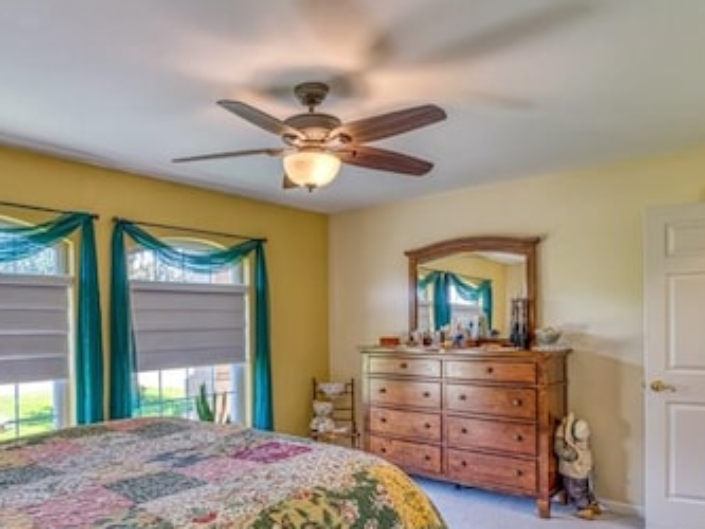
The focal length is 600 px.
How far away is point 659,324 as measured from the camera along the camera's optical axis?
397 centimetres

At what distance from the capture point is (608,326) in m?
4.49

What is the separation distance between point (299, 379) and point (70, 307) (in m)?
2.39

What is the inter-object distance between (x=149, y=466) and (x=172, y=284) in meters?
2.60

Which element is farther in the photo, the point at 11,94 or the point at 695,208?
the point at 695,208

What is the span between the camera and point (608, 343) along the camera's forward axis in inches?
176

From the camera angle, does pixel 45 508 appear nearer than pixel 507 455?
Yes

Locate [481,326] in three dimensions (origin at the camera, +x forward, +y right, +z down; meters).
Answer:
(5.00, 1.02, 0.53)

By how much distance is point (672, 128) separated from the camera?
382cm

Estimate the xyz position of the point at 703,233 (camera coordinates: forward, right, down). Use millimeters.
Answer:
(3911, 2060, -152)

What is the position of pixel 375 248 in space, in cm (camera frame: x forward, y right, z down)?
(572, 18, -12)

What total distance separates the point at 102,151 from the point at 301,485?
9.16ft

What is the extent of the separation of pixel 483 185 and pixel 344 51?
2.77 metres

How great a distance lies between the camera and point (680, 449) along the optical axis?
12.6 feet

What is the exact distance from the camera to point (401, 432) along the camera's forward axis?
478 cm

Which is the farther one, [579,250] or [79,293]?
[579,250]

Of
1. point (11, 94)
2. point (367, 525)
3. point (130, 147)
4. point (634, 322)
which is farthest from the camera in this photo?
point (634, 322)

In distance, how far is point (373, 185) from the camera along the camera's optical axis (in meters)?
4.89

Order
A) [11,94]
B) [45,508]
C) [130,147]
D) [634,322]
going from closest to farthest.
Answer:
[45,508] < [11,94] < [130,147] < [634,322]

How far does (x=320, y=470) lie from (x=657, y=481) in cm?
284

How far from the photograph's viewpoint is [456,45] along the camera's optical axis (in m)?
2.57

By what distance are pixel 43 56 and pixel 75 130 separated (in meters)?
0.95

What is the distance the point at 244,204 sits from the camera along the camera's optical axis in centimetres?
517
